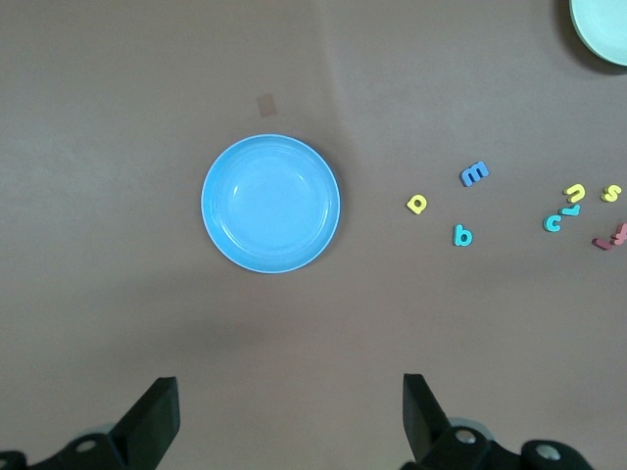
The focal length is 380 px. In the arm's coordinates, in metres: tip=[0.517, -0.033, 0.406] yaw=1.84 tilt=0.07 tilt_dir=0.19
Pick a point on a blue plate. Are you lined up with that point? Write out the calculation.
Blue plate: at (270, 193)
Where the gripper would land: (311, 237)
Error right in the picture ~ -0.058 m
Error up in the picture ~ 0.066 m
Picture right, in the arm's axes = (cos(yaw), sin(yaw)) = (cos(1.84), sin(1.84)) = (-0.266, 0.964)
Picture up, in the arm's axes = (-sin(yaw), cos(yaw)) = (-0.964, -0.266)
Move = error right * picture right + error up * picture up = -0.058 * (-0.266, 0.964) + 0.066 * (-0.964, -0.266) = (-0.048, -0.073) m
Goal = tip + move = (0.517, -0.033) + (-0.048, -0.073) = (0.469, -0.106) m
Length of the move = sqrt((-0.048)**2 + (-0.073)**2) = 0.087 m
Lined up (within 0.02 m)? 0.087 >= 0.02, so no
